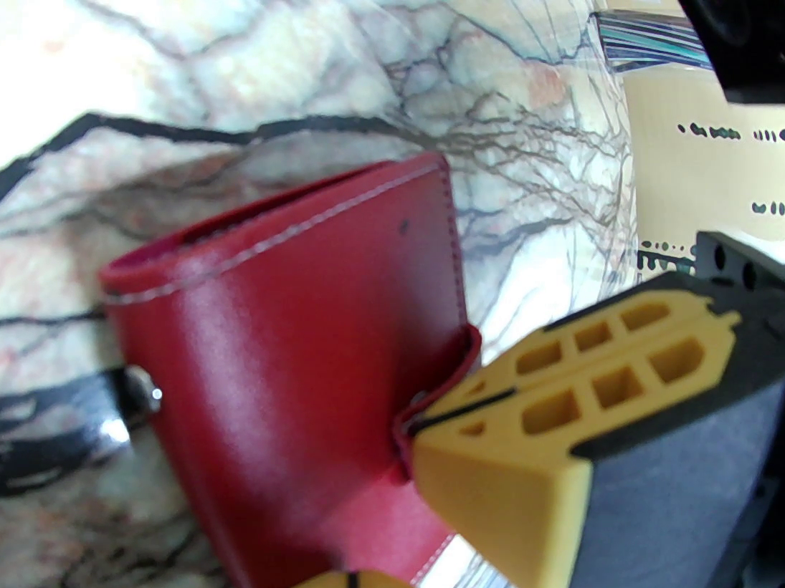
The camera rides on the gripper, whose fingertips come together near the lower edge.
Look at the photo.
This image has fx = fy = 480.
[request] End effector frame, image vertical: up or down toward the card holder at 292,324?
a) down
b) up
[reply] b)
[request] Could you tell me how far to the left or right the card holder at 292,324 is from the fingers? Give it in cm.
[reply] 0.3 centimeters left
